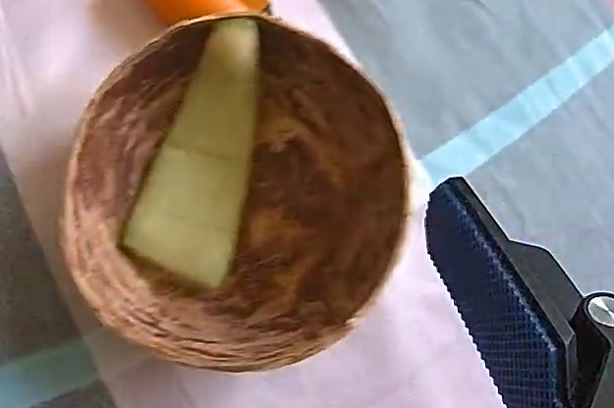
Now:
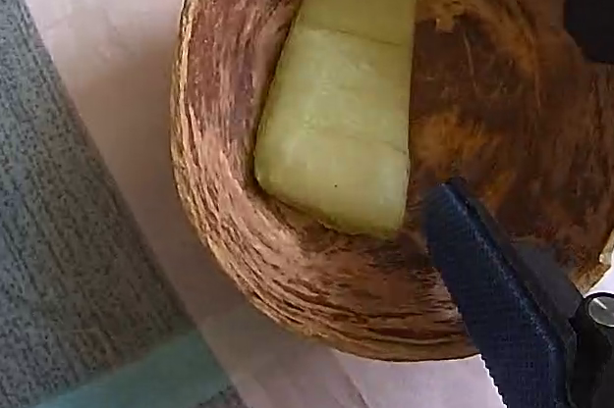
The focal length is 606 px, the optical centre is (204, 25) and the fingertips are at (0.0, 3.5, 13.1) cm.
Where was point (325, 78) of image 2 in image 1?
[179, 182]
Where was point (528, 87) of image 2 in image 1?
[335, 194]
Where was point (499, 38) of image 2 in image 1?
[317, 158]
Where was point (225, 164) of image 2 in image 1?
[103, 232]
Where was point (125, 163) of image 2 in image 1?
[42, 225]
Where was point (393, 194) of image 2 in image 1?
[219, 264]
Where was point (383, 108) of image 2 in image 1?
[219, 204]
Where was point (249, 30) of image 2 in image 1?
[129, 146]
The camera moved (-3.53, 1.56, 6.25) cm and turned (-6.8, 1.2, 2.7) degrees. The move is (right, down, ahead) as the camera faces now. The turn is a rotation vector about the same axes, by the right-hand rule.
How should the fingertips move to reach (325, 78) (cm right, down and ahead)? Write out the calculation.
Same point in image 1: (179, 182)
Lens distortion: small
Corrected for the turn = (179, 182) rotated by (6.8, -1.2, -2.7) degrees = (173, 109)
Shift in x = 173 - 325 = -152 px
Pixels from centre = 173 - 204 = -31 px
Depth = (focal length * move right - pixels from centre * move ahead) / shift = (606 * (-3.53) - (-31) * 6.25) / (-152) = (-2139.18 - (-193.75)) / (-152) = -1945.43 / (-152) = 12.8 cm
Right of the camera = (x - centre x) * depth / focal length = (325 - 204) * 12.8 / 606 = 2.6 cm
Down from the camera = (y - centre y) * depth / focal length = (78 - 25) * 12.8 / 606 = 1.1 cm
Offset = (right, down, depth) - fingertips = (2.6, 1.1, 12.8) - (0.0, 3.5, 13.1) = (2.6, -2.4, -0.3) cm
Between the fingers? no
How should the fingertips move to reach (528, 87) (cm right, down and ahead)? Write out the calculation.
Same point in image 1: (335, 194)
Lens distortion: too large to triangulate
Estimated depth ≈ 12.0 cm
Right of the camera ≈ 7.2 cm
Down from the camera ≈ 1.4 cm
Offset = (right, down, depth) - fingertips = (7.2, 1.4, 12.0) - (0.0, 3.5, 13.1) = (7.2, -2.1, -1.1) cm
Between the fingers? no
